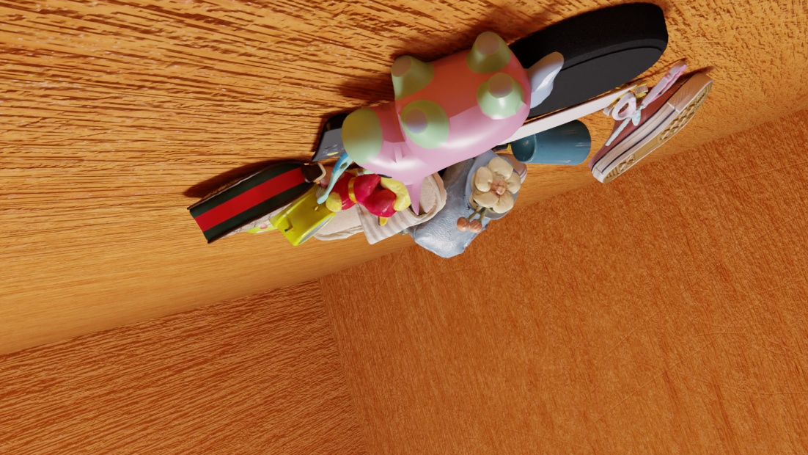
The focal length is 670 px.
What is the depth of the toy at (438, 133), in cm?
63.1
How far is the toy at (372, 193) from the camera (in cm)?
89.6
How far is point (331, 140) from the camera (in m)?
0.73
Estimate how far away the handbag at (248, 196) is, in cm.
84.2
